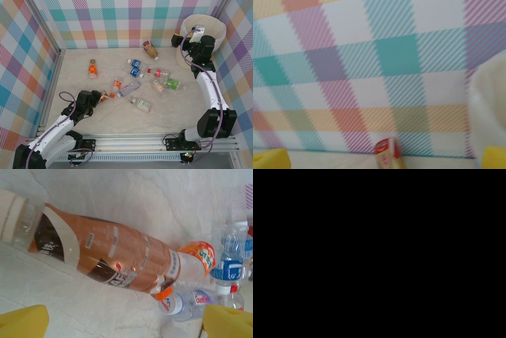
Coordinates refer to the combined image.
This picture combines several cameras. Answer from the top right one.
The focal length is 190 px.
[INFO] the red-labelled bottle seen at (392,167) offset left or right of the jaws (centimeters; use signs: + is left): -2.1
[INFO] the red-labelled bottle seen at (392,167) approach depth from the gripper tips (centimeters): 25.3
